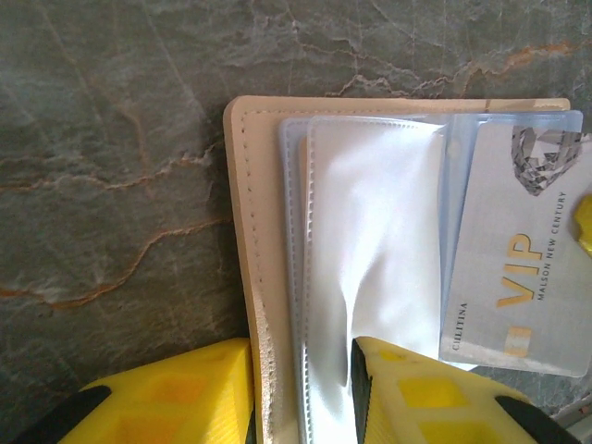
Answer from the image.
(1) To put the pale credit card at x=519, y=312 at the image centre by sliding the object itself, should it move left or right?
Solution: left
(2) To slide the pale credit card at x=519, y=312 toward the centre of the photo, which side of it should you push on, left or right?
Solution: right
